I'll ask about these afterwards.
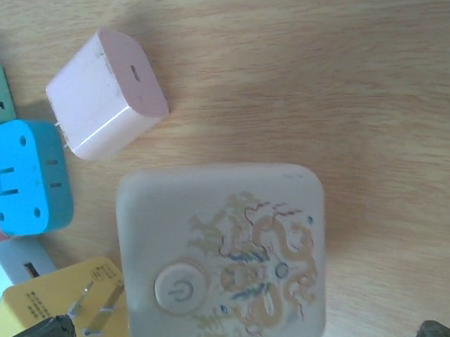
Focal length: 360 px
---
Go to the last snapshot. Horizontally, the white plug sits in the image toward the left.
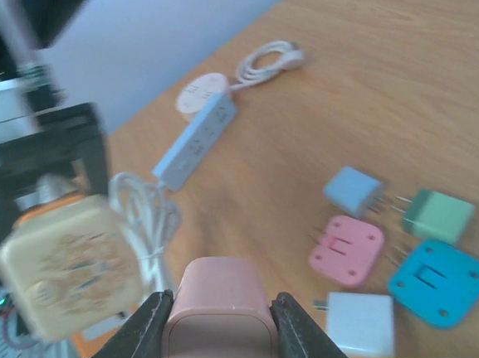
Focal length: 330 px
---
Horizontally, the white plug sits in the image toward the right.
